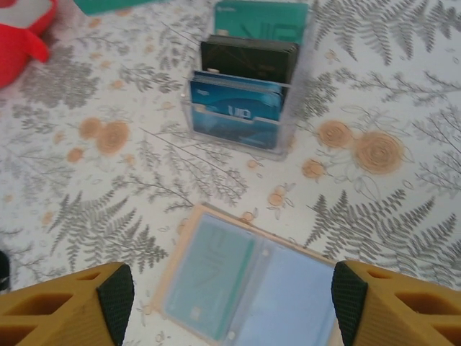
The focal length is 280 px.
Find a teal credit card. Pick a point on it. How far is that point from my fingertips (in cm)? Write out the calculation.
Where the fingertips would meet: at (233, 276), depth ~ 9.4 cm
Teal credit card: at (202, 299), depth ~ 24.6 cm
Forward = object depth - fingertip depth = 24.6 - 9.4 = 15.2 cm
Right of the fingertips ~ -2.5 cm
Down from the fingertips ~ 7.6 cm
Total distance = sqrt(forward**2 + right**2 + down**2) = sqrt(15.2**2 + (-2.5)**2 + 7.6**2) = 17.2 cm
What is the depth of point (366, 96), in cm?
26.9
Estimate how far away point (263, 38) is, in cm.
25.9
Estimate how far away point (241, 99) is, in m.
0.26
